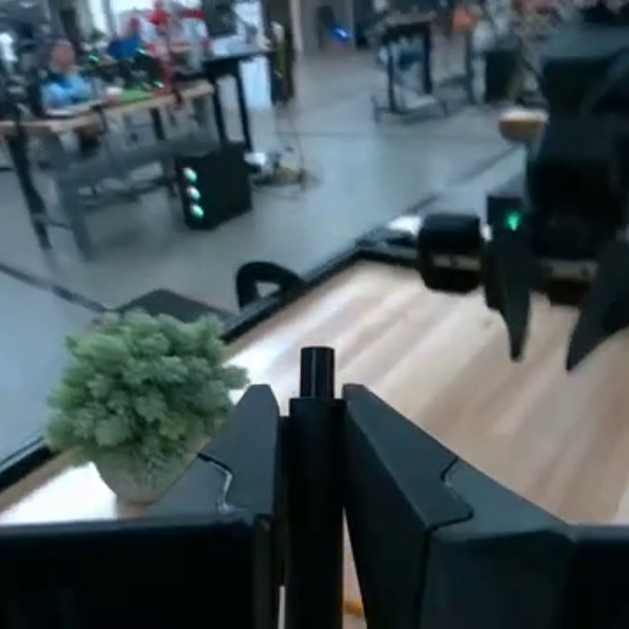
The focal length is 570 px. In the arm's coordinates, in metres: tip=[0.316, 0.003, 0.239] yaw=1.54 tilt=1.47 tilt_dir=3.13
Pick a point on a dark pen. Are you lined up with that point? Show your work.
Dark pen: pixel (313, 472)
Where the gripper would land if it went straight down: (326, 417)
Gap right in the picture ≈ -0.003 m
Gap up in the picture ≈ -0.015 m
Picture right, in the arm's axes = (cos(yaw), sin(yaw)) = (cos(1.54), sin(1.54)) = (0.031, 1.000)
Picture up, in the arm's axes = (-sin(yaw), cos(yaw)) = (-1.000, 0.031)
Move = gap right × picture right + gap up × picture up = -0.003 × (0.031, 1.000) + (-0.015) × (-1.000, 0.031) = (0.015, -0.003) m
Goal = tip + move = (0.316, 0.003) + (0.015, -0.003) = (0.331, 0.000) m
Length of the move = √(0.015² + (-0.003)²) = 0.015 m
Lined up (within 0.02 m)? 0.015 < 0.02, so yes
